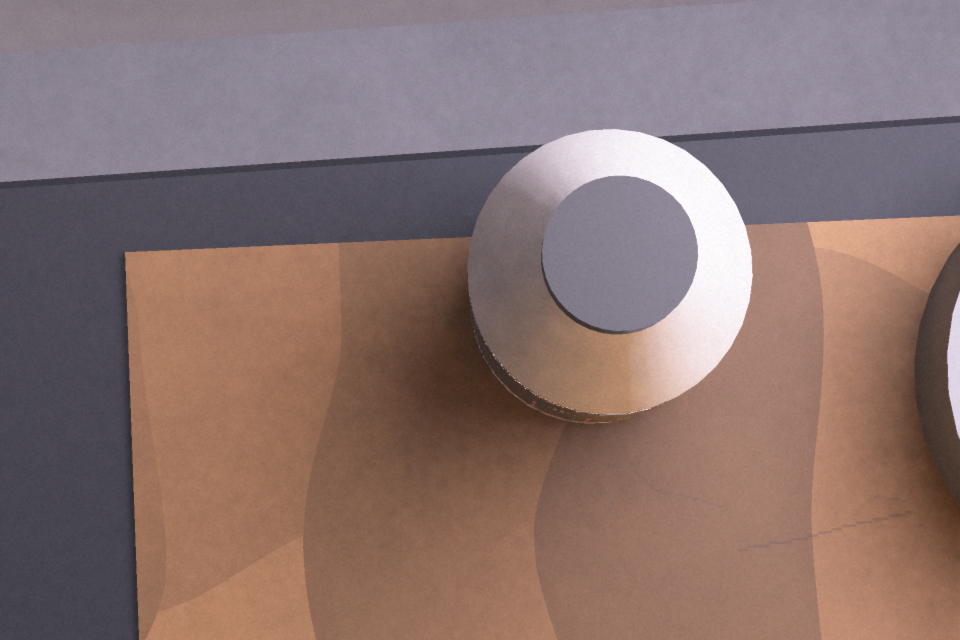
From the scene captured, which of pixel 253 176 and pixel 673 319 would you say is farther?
pixel 253 176

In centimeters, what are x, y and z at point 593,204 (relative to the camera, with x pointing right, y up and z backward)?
(2.2, 2.2, -52.3)

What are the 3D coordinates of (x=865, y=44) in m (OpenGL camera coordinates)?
(0.224, 0.160, -1.583)

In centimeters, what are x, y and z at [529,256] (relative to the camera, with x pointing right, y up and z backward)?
(1.0, 1.3, -54.5)

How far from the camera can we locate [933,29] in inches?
62.32

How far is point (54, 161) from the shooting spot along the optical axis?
158.0 cm

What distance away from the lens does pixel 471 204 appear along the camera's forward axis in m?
0.671

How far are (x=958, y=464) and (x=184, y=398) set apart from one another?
0.613 feet

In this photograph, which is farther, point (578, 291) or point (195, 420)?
point (195, 420)

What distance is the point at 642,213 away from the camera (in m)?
0.523

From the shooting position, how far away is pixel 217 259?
2.192ft

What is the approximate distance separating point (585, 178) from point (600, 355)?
0.117 ft

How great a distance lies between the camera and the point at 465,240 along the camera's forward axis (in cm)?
66.8

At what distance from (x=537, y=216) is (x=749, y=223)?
5.31 inches

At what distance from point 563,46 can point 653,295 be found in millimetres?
1072

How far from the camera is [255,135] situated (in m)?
1.580

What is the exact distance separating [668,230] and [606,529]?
0.157m

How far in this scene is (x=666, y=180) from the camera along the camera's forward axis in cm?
55.2

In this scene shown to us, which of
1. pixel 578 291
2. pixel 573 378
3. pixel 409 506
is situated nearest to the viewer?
pixel 578 291

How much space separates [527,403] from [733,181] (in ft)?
0.254

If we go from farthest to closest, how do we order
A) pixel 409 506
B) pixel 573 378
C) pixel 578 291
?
pixel 409 506 > pixel 573 378 > pixel 578 291

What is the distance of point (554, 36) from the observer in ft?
5.194

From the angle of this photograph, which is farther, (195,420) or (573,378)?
(195,420)
